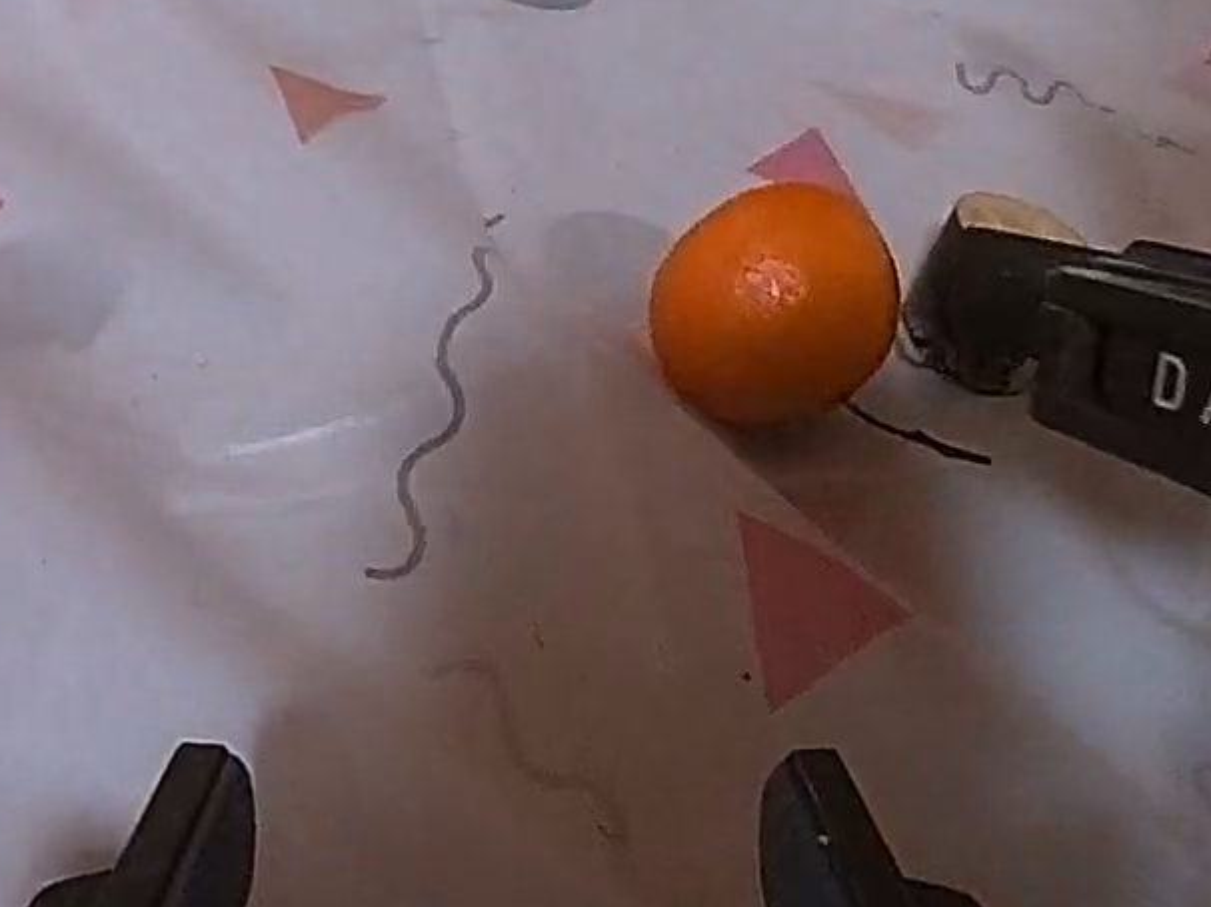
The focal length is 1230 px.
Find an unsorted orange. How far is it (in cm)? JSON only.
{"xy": [772, 312], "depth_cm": 18.3}
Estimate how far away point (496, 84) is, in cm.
25.6
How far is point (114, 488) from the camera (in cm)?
17.4
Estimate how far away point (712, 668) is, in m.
0.168
